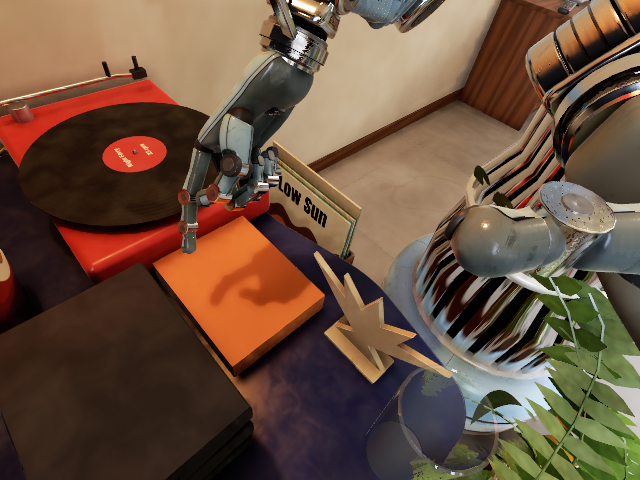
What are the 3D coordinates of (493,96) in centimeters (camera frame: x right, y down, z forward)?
(87.9, -72.7, 180.4)

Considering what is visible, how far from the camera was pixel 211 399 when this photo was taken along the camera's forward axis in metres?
0.306

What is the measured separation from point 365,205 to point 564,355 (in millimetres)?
1034

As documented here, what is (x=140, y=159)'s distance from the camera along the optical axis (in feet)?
1.765

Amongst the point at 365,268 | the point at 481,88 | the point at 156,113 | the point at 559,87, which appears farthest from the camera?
the point at 481,88

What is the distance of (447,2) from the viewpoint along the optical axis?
1.332 metres

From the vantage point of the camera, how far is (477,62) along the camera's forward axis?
1.782 meters

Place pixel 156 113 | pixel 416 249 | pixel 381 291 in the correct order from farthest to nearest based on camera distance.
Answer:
1. pixel 416 249
2. pixel 156 113
3. pixel 381 291

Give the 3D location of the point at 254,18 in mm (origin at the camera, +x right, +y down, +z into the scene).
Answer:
(-153, -517, 831)

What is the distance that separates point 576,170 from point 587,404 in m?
0.243

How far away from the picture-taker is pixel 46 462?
0.871 ft

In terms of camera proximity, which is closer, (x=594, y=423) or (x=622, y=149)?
(x=622, y=149)

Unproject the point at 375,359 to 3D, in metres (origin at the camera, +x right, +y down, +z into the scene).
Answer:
(0.070, 0.151, 0.450)

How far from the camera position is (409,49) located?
1347 millimetres

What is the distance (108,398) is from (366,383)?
28.3cm

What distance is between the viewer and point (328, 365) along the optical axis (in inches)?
18.02

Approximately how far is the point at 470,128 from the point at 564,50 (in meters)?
1.732

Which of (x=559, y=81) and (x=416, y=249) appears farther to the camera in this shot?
(x=416, y=249)

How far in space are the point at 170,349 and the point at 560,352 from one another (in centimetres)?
35.4

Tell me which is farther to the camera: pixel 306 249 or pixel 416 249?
pixel 416 249

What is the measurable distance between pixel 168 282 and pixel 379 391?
305 mm

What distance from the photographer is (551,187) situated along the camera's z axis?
9.1 cm

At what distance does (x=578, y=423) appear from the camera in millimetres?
307
